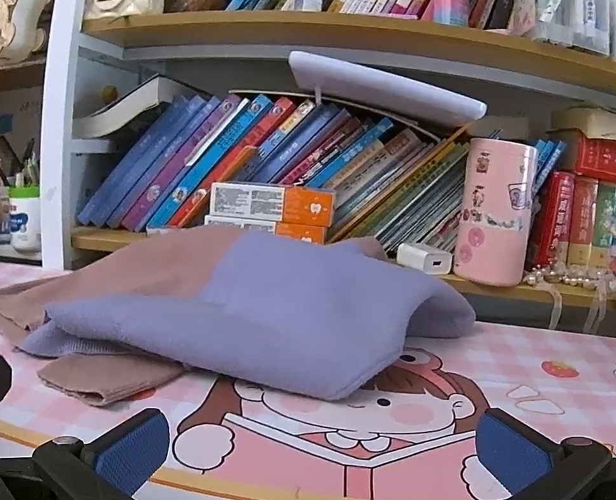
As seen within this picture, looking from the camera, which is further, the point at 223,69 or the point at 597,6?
the point at 223,69

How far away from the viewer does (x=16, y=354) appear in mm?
319

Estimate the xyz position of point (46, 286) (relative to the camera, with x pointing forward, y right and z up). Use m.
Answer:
(0.451, -0.277, -0.032)

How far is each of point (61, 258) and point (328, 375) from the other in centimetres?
42.8

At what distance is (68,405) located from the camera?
0.262 metres

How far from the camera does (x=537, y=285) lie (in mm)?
512

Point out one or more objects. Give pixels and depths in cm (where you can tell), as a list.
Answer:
- white charger (424,257)
- pink canister (495,212): 48.8 cm

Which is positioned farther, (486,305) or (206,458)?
(486,305)

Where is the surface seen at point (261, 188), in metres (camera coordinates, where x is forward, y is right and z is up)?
(0.546, -0.054, 0.071)

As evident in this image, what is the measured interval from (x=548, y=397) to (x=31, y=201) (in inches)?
27.42

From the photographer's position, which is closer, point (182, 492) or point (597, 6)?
point (182, 492)

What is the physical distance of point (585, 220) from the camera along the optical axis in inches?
23.52

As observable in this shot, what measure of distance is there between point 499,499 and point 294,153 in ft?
1.546

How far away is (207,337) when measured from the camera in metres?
0.324

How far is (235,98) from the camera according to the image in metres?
0.591

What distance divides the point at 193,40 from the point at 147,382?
47.9cm

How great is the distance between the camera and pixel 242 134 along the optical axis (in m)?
0.597

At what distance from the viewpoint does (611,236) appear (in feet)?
1.763
